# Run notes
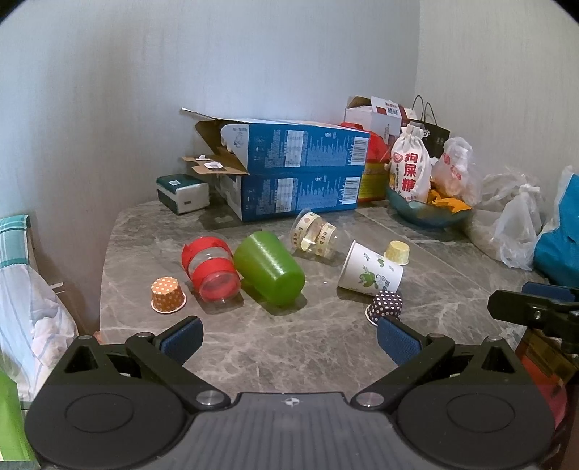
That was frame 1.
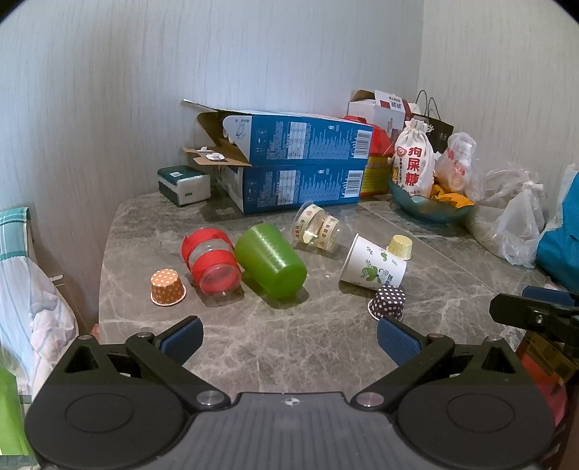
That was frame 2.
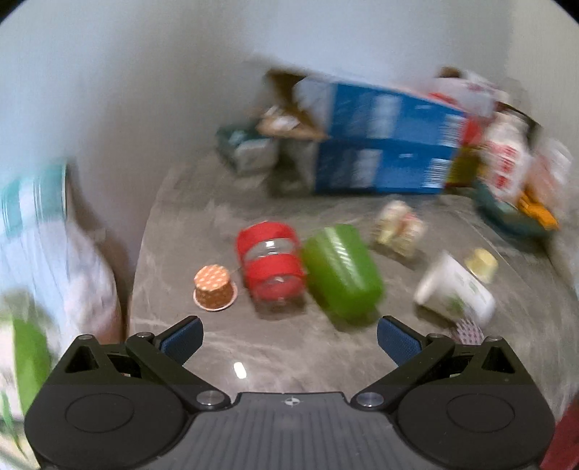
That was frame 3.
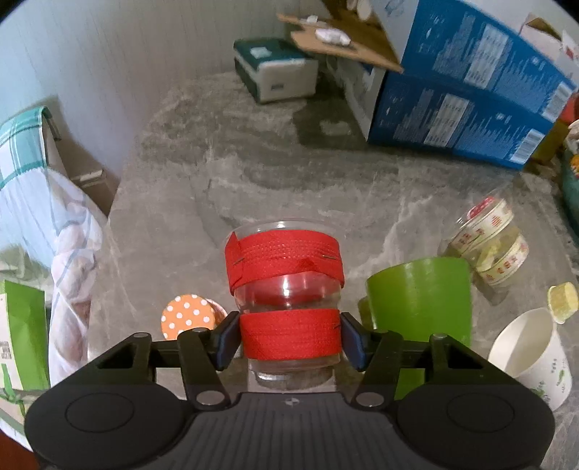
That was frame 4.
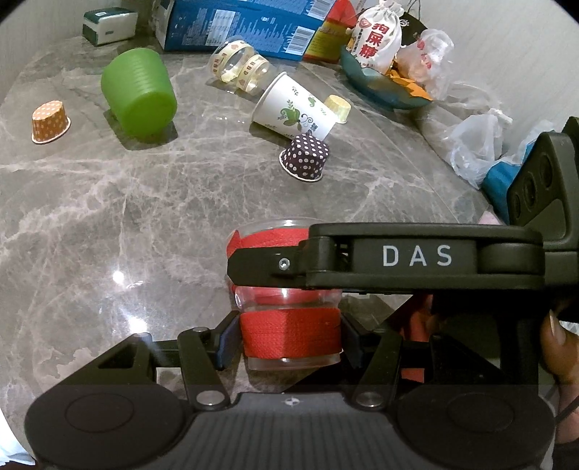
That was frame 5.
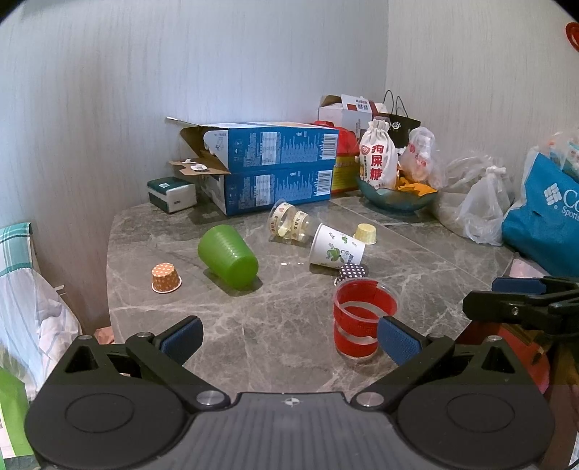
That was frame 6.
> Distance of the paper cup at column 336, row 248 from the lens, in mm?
416
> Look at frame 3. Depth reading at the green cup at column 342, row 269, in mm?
258
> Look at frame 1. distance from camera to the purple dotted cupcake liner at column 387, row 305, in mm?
317
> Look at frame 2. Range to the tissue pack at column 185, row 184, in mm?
553
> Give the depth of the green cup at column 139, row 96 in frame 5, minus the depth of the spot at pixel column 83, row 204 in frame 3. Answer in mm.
-392
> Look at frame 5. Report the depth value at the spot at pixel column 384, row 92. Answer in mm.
460
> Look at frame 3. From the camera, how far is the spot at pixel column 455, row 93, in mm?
552
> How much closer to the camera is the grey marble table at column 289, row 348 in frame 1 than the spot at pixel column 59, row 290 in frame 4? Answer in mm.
84
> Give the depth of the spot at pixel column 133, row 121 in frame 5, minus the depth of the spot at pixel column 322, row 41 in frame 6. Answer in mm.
-569
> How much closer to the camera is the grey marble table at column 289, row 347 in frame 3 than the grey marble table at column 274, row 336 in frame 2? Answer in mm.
39
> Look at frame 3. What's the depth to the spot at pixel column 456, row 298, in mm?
248
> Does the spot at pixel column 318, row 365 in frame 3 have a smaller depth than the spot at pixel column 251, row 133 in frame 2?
yep
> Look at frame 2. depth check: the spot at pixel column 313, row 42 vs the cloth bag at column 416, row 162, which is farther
spot at pixel column 313, row 42
